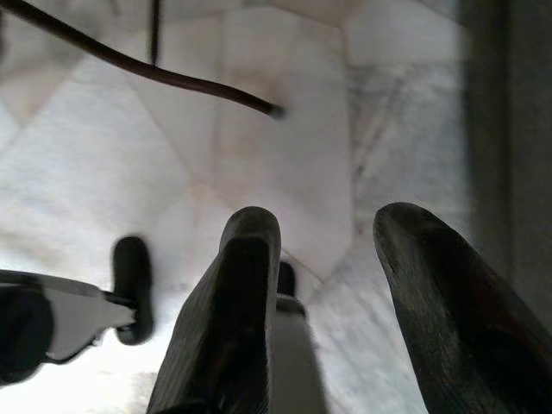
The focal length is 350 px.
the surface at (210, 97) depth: 65 centimeters
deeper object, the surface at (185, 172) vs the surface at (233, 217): the surface at (185, 172)
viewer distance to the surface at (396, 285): 9 centimeters
